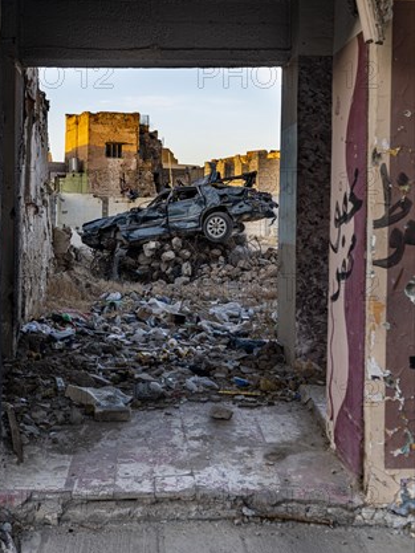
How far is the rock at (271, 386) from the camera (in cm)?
516.4
